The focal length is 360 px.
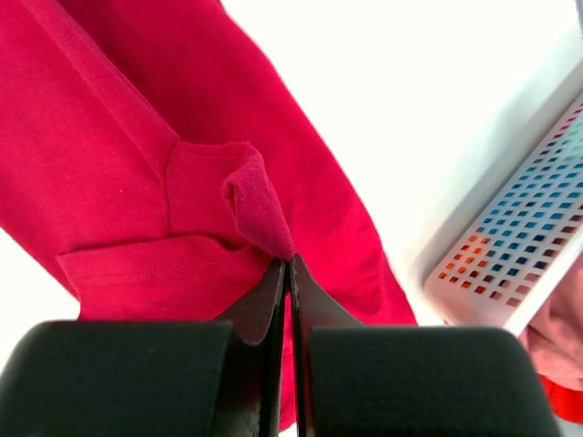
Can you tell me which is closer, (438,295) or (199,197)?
(199,197)

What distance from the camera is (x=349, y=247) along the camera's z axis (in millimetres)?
252

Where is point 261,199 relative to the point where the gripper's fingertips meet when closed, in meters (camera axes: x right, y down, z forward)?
(-0.010, -0.026, 0.002)

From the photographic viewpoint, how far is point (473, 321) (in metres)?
0.247

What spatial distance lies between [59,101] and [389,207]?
22.4 centimetres

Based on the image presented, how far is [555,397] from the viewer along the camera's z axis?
29.0cm

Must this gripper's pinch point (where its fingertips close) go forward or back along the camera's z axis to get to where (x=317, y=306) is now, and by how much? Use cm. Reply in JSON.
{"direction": "back", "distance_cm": 5.9}

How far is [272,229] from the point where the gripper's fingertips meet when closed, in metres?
0.014

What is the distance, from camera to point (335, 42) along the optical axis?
0.232 m

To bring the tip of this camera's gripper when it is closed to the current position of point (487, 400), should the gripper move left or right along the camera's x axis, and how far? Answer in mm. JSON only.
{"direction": "right", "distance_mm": 19}

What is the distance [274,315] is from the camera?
0.279ft

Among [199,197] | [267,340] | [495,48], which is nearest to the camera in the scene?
[267,340]

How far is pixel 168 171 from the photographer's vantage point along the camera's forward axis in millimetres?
182

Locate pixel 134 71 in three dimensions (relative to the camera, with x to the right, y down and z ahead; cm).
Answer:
(-7.9, -7.3, 17.7)

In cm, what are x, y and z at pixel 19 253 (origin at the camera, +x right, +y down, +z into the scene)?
(-14.5, 1.9, 18.7)

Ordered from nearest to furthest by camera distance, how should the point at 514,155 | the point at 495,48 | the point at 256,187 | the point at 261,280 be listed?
the point at 261,280 < the point at 256,187 < the point at 495,48 < the point at 514,155

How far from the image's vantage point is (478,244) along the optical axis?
289 millimetres

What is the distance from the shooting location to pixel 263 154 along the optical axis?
0.708ft

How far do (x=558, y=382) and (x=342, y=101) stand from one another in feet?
0.834

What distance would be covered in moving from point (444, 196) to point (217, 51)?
21.8 cm

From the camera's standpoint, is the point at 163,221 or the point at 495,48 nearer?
the point at 163,221

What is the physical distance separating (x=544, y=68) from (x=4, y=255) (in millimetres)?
429

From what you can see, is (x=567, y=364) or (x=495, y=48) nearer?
(x=567, y=364)

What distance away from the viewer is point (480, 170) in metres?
0.315

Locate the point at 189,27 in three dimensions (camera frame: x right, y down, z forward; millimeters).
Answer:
(-53, -98, 181)

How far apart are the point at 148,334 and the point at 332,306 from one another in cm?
6.4

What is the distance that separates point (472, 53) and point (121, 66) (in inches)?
10.12
